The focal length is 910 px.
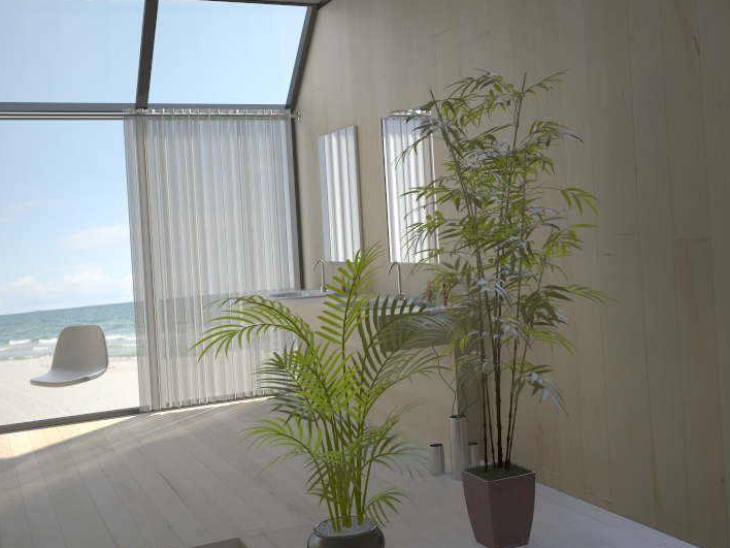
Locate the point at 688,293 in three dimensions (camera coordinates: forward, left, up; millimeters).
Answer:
(3151, -1136, -70)

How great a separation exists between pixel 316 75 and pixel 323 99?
0.22 metres

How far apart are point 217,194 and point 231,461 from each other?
89.9 inches

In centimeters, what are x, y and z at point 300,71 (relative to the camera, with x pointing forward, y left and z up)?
(661, 47, 147)

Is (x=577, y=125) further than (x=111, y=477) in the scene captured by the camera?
No

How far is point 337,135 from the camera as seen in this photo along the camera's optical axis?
238 inches

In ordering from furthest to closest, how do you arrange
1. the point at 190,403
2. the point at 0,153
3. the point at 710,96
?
the point at 0,153, the point at 190,403, the point at 710,96

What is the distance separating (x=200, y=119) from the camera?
6.54m

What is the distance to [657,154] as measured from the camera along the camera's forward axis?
10.6 ft

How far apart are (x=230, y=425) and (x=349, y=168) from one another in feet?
5.88

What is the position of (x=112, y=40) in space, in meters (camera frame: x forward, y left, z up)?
(16.14, 4.41, 4.09)

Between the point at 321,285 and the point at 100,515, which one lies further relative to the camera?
the point at 321,285

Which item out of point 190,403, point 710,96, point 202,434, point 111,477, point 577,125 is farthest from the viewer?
point 190,403

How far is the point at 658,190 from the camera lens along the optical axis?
10.6 ft

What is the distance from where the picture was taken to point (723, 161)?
9.65 feet

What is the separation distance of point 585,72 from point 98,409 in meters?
14.2

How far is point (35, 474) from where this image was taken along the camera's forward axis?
5.00 meters

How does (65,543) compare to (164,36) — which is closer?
(65,543)

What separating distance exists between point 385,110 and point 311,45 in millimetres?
1332

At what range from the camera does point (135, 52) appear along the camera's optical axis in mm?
16225

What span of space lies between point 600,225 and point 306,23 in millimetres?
3464

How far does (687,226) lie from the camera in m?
3.12

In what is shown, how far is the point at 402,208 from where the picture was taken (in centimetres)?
526
